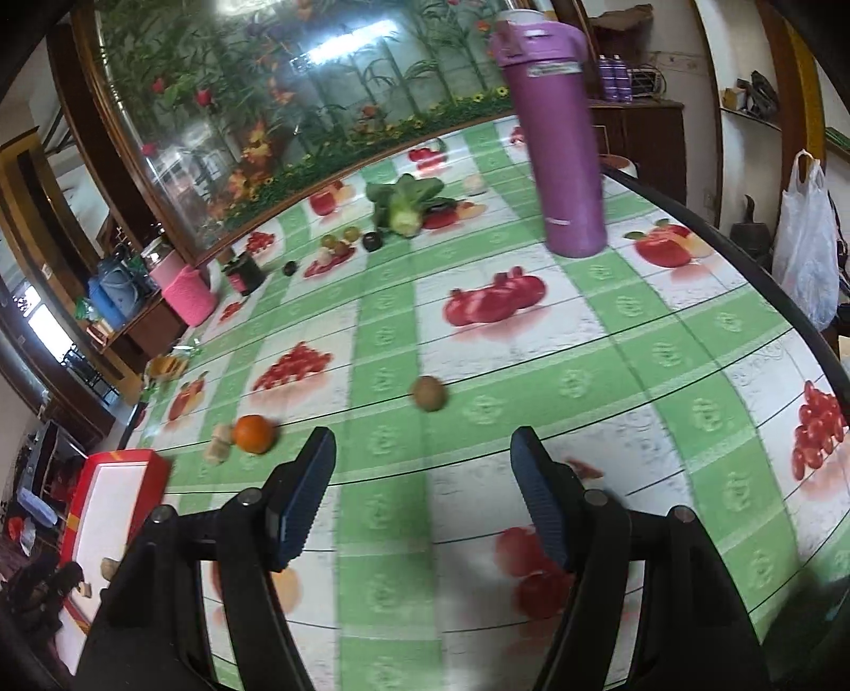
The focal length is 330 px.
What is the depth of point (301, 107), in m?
0.967
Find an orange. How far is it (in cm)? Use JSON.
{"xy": [252, 430], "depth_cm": 22.0}
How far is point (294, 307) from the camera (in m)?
0.388
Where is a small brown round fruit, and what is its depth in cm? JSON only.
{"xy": [429, 392], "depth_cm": 19.9}
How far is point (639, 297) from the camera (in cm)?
20.6
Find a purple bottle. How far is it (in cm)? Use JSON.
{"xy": [568, 204], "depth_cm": 23.1}
